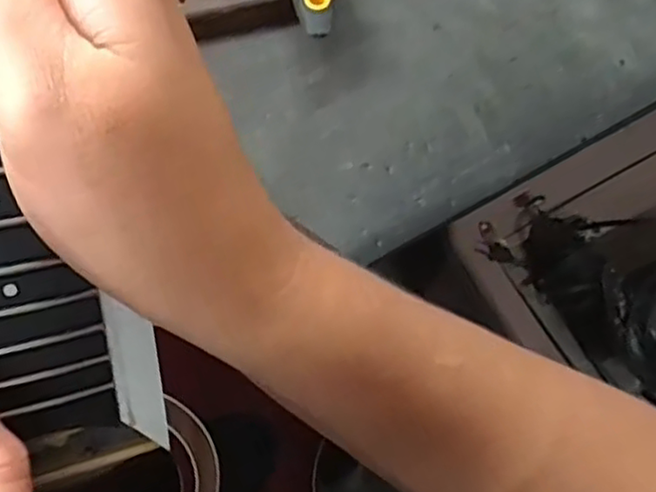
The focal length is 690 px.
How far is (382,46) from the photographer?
474 mm

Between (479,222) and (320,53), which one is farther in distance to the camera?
(479,222)

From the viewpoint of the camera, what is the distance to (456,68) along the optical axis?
480 millimetres

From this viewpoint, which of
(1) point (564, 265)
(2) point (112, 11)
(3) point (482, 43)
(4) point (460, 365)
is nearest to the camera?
(2) point (112, 11)

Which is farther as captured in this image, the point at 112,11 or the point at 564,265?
the point at 564,265

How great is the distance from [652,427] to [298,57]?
303mm

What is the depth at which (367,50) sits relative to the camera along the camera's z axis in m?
0.471

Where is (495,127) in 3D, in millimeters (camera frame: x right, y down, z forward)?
(106, -74, 467)

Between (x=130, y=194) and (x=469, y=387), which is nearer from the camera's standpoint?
(x=130, y=194)

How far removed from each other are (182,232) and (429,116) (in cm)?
31.3

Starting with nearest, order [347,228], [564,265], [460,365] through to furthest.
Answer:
[460,365], [347,228], [564,265]

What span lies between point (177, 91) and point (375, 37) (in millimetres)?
320

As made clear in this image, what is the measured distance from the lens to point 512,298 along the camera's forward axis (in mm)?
831

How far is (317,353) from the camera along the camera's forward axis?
215mm

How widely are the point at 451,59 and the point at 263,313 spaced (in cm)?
32.9

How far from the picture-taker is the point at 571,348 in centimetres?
81.8

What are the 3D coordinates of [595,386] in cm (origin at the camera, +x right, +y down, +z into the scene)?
(11.5, 6.2, 30.5)

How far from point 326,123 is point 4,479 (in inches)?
12.41

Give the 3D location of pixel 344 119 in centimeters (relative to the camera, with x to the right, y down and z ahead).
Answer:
(0.9, -7.9, 45.5)

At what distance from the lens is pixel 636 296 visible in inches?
29.19

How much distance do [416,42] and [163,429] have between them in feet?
1.057

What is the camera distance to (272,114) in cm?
44.8

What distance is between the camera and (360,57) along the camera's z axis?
468mm
